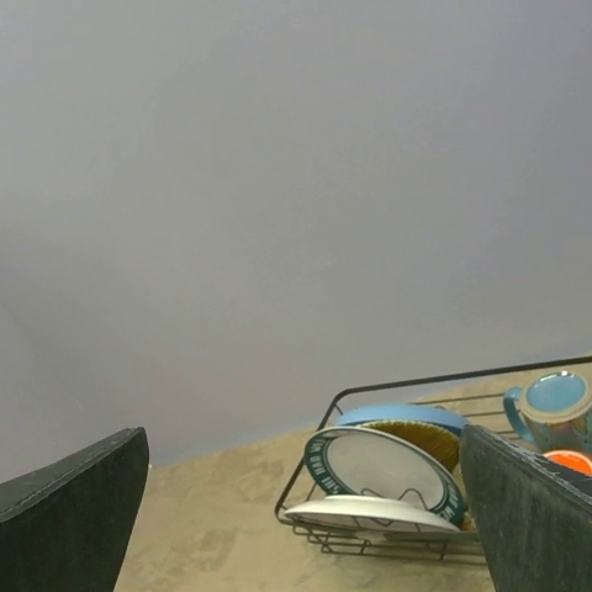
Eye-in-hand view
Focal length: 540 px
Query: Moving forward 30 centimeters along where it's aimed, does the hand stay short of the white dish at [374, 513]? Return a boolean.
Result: false
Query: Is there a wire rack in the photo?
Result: Yes, there is.
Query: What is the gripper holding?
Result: The gripper isn't holding anything.
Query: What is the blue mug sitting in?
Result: The dark wire dish rack
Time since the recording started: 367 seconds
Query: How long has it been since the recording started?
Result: It has been 367 seconds since the recording started.
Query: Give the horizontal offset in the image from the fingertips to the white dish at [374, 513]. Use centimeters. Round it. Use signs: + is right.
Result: +7
